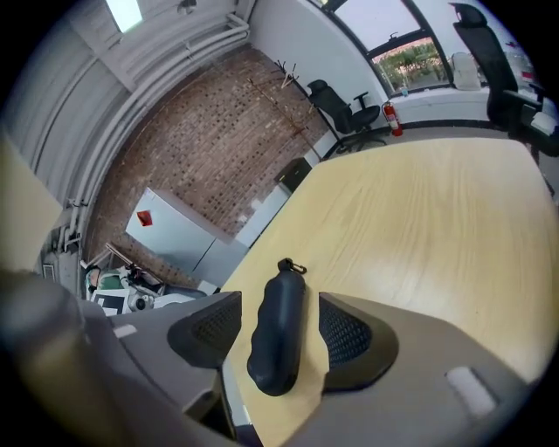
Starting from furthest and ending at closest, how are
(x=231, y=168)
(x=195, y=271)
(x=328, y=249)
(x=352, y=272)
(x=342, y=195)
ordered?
(x=231, y=168), (x=195, y=271), (x=342, y=195), (x=328, y=249), (x=352, y=272)

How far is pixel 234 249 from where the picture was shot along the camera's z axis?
143.7 centimetres

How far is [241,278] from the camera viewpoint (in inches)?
14.08

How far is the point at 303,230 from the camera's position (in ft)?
0.974

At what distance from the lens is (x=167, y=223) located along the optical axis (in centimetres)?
104.3

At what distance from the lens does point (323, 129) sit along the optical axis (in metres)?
2.037

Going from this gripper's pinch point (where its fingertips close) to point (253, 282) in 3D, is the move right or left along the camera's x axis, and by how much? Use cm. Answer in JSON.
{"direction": "left", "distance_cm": 5.7}

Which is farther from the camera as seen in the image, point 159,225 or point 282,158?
point 282,158

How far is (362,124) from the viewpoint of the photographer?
121.3 cm

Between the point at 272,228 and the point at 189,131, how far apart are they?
1920 mm

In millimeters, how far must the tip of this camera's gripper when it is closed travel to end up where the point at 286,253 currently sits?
182

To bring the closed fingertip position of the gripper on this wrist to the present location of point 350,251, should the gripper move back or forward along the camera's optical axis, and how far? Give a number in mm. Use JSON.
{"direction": "forward", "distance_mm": 78}

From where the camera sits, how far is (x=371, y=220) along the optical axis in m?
0.187

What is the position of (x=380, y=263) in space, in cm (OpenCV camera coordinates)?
(13.0, 4.8, 14.4)

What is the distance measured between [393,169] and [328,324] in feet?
0.974

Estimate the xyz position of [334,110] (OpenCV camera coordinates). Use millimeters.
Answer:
(684, -1472, 1286)

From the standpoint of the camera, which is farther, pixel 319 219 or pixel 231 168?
pixel 231 168

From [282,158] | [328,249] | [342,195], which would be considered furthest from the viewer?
[282,158]

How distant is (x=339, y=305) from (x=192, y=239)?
4.760 ft

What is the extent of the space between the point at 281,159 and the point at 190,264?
188.7cm

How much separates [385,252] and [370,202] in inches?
3.95

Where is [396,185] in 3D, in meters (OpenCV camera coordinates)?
(0.207, -0.073, 0.185)

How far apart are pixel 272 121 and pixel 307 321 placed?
2.303 metres

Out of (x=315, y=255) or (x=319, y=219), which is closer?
(x=315, y=255)

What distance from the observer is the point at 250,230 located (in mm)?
2016

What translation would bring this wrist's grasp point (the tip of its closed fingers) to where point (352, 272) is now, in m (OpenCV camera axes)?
(0.106, 0.011, 0.056)

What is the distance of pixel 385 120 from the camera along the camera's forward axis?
121.4cm
